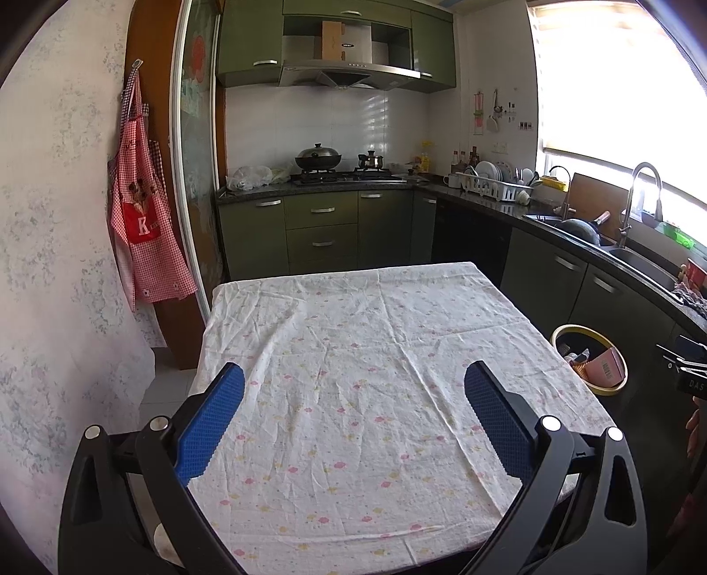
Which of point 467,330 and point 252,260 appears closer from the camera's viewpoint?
point 467,330

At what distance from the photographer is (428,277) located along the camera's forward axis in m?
0.610

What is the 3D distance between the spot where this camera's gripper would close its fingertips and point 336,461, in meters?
0.192

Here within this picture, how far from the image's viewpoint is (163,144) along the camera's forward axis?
0.748m

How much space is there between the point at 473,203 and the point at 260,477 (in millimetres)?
1363

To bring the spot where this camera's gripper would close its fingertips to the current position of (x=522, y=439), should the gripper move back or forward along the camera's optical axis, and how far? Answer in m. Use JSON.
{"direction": "back", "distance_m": 0.069}

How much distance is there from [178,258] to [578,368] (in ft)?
4.182

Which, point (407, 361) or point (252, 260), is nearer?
point (407, 361)

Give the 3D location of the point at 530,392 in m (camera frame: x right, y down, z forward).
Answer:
(0.260, 0.146, 0.313)

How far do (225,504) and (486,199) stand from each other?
160.6 cm

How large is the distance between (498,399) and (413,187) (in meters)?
1.819

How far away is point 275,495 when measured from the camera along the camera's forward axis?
21.1cm

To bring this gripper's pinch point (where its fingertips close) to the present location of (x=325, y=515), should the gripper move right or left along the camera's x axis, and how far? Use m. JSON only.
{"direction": "left", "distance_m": 0.024}

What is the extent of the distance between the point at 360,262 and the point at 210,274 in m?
0.993

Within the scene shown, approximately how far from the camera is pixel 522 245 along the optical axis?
0.958 m

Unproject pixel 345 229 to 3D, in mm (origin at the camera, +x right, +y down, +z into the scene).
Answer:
(-34, -403, 1724)

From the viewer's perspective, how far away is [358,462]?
25.1cm

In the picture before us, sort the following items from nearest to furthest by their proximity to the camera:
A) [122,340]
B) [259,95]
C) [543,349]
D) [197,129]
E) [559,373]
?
[559,373]
[543,349]
[122,340]
[197,129]
[259,95]

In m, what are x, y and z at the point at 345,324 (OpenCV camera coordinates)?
(-0.009, 0.057, 0.473)

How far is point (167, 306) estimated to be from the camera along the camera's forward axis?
3.357 ft

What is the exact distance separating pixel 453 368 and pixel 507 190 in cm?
132.4

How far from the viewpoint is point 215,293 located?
0.533 m

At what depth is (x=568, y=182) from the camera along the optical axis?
1035 mm

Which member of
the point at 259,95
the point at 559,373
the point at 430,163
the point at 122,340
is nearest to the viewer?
the point at 559,373

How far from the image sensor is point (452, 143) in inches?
71.96

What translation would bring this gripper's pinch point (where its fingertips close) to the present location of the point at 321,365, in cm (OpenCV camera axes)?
(-4.2, 7.2, 25.4)

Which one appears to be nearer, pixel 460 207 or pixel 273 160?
pixel 460 207
